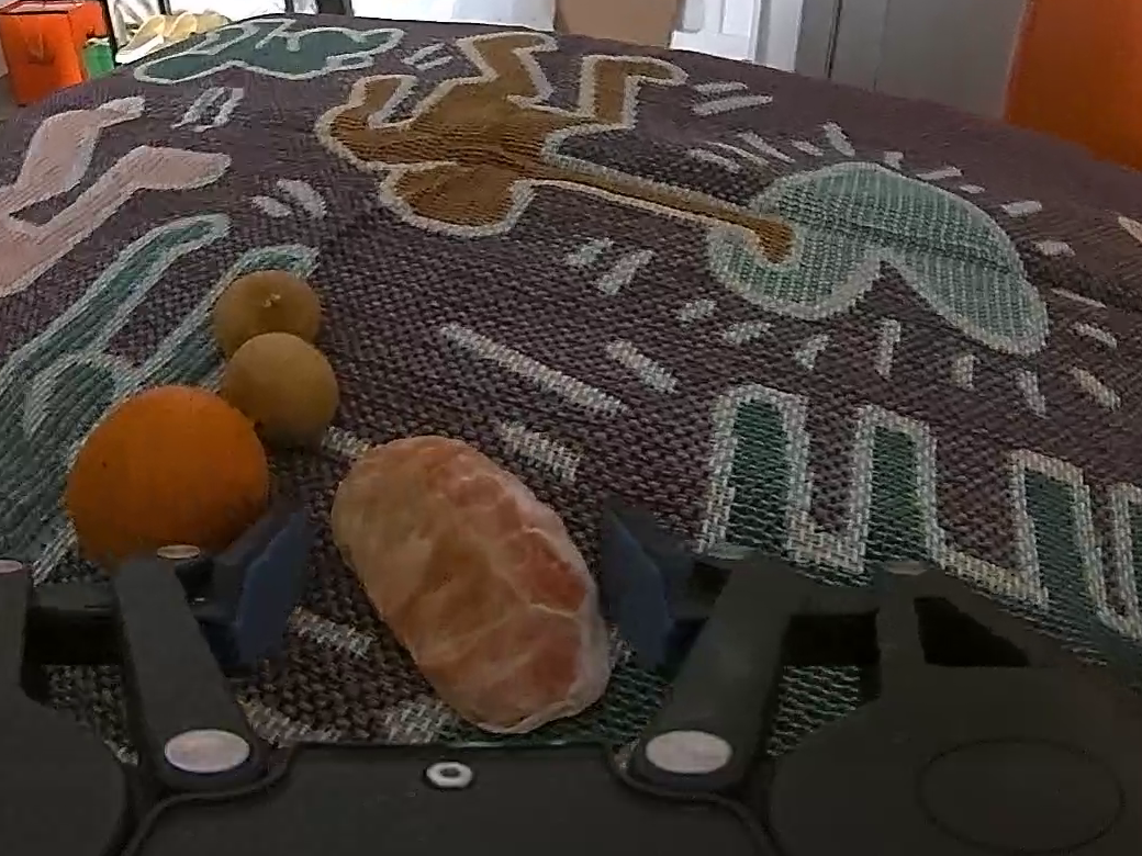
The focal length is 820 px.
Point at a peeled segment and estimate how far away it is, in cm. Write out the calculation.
Location: (479, 578)
Endpoints: (395, 632), (563, 525)
Size in the image = √((563 − 395)² + (632 − 525)²) = 199 px
Actual size ≈ 3.8 cm
Depth = focal length × actual size ÷ size in the image = 820 × 3.8 ÷ 199 = 15.7 cm
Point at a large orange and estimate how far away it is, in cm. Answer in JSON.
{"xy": [174, 469], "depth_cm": 14.6}
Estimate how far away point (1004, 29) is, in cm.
118.5
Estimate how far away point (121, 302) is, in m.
0.238
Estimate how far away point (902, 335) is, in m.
0.209
